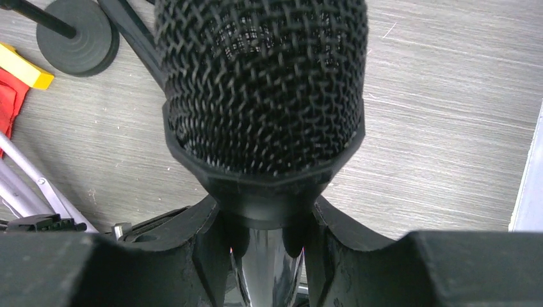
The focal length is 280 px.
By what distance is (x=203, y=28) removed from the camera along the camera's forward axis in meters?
0.060

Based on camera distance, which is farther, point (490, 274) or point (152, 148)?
point (152, 148)

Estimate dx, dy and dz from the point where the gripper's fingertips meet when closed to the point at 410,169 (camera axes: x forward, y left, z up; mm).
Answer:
(252, -203, -5)

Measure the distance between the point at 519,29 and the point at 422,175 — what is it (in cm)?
24.6

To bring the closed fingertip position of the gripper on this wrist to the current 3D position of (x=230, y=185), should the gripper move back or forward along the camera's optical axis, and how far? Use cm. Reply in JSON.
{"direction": "back", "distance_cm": 7.4}

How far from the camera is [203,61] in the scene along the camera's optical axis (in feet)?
0.206

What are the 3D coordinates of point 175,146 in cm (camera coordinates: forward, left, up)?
(7.5, 2.7, 0.2)

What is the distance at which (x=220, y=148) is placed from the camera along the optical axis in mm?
71

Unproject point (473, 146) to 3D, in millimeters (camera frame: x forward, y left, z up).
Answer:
(399, -291, 11)

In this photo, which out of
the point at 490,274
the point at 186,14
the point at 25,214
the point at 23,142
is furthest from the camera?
the point at 23,142

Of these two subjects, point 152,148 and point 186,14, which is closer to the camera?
point 186,14

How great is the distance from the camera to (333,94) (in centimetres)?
6.8

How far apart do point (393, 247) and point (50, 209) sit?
0.469 m

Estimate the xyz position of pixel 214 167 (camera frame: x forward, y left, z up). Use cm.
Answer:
(7.3, 1.5, -0.4)

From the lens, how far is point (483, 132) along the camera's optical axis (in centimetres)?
39.7

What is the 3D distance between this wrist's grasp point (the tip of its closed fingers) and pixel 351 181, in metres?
0.281

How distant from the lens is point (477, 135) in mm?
398

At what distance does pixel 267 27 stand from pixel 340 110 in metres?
0.027

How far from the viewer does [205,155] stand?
7.3 centimetres

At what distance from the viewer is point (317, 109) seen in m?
0.067

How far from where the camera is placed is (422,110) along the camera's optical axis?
1.301 ft

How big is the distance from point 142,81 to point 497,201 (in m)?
0.548

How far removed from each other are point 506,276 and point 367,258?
0.72 inches

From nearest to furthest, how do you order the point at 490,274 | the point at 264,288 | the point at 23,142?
1. the point at 490,274
2. the point at 264,288
3. the point at 23,142

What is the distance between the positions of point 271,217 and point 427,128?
1.269ft

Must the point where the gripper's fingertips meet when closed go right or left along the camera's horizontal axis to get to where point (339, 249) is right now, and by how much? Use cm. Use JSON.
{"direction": "right", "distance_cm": 1.8}

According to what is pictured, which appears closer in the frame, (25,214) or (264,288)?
(264,288)
